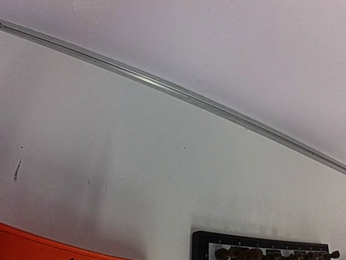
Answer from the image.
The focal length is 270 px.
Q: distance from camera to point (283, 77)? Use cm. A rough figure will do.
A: Roughly 42 cm.
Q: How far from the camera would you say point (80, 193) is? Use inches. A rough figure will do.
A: It's about 11 in away.
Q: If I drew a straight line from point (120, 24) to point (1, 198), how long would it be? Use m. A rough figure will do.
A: It comes to 0.28 m.
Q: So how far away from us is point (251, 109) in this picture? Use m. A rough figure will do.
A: It's about 0.49 m away.
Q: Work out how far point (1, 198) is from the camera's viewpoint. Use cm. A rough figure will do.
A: I'd estimate 23 cm.
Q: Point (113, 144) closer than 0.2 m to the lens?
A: no
